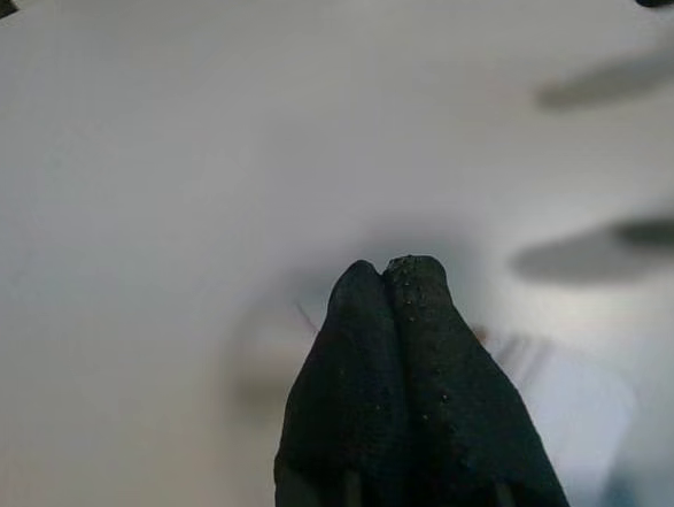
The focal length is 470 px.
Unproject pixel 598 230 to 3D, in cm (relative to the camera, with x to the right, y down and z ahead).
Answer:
(9.4, -0.8, 16.8)

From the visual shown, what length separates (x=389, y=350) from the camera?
67 mm

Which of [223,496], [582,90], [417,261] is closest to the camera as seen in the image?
[417,261]

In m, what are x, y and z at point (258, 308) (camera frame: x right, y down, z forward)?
(-0.029, 0.020, 0.173)

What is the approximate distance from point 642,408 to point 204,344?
0.139m

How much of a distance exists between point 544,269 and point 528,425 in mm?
113

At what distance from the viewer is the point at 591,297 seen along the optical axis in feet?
0.508

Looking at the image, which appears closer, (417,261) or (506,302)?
(417,261)

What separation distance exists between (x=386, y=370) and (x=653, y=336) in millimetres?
121

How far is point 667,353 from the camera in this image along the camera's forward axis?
0.140 metres

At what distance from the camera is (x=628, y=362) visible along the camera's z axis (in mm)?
140

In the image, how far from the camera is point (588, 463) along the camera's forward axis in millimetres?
127

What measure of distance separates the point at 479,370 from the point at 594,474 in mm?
89

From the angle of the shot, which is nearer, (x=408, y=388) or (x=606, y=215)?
(x=408, y=388)

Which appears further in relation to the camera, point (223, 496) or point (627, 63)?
point (627, 63)

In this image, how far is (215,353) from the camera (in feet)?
0.542

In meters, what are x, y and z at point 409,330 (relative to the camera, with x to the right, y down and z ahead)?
(0.011, 0.012, 0.071)

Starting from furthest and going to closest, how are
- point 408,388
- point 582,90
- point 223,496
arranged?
point 582,90 → point 223,496 → point 408,388

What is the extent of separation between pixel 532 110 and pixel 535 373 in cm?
12.1

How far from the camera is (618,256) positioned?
0.528 feet

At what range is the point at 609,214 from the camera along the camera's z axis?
6.73 inches

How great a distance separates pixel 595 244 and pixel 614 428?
0.064 m

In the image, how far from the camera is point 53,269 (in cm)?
19.9
